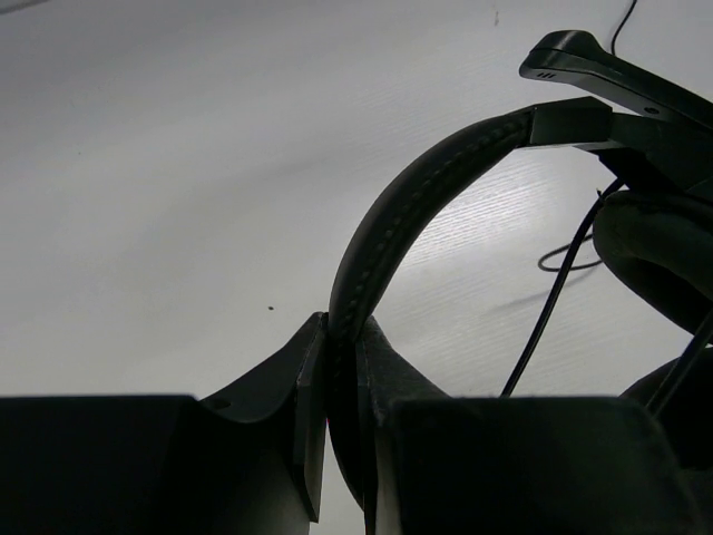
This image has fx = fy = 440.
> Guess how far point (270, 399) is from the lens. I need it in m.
0.08
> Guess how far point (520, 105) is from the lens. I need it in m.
0.43
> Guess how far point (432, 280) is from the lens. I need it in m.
0.40
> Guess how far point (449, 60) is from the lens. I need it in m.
0.44
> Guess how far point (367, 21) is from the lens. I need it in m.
0.46
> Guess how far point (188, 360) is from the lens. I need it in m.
0.39
